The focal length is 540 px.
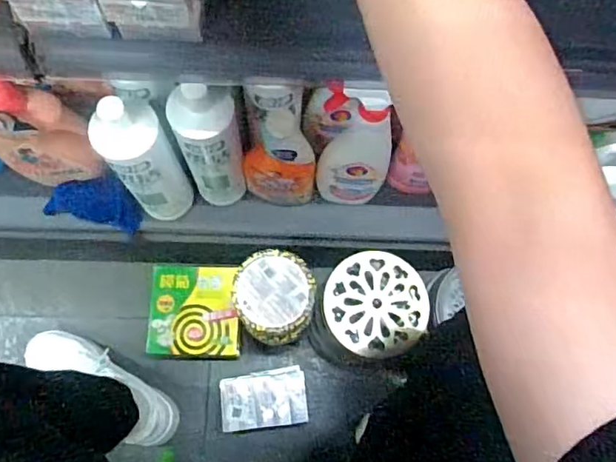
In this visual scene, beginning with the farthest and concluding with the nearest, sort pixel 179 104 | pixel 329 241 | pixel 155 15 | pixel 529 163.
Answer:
pixel 329 241
pixel 179 104
pixel 155 15
pixel 529 163

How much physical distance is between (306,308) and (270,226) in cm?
18.9

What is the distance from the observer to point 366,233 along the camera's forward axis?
78.4 centimetres

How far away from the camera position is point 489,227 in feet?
0.874

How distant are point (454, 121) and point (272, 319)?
0.441 m

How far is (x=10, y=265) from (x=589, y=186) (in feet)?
2.948

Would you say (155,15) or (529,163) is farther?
(155,15)

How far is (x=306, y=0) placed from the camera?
0.576 m

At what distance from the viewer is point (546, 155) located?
255mm

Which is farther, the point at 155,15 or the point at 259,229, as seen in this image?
the point at 259,229

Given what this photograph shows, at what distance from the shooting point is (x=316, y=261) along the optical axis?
2.678 ft

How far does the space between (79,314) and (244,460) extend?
0.378m

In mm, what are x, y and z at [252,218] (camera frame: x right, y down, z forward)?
(-83, -18, 807)

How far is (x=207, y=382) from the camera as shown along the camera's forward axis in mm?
900

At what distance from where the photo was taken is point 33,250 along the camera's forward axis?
75.2 centimetres

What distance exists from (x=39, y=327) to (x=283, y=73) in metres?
0.623

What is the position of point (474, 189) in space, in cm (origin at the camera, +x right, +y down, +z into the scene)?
(8.3, -2.1, 27.0)

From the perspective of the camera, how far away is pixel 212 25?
1.957 feet

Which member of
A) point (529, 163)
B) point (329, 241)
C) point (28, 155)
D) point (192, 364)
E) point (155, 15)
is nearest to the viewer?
point (529, 163)

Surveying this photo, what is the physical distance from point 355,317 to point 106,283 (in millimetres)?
473

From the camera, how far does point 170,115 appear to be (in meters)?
0.580

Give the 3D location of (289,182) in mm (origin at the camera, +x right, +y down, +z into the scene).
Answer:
(-25, -63, 697)

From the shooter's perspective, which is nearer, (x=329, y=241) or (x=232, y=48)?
(x=232, y=48)
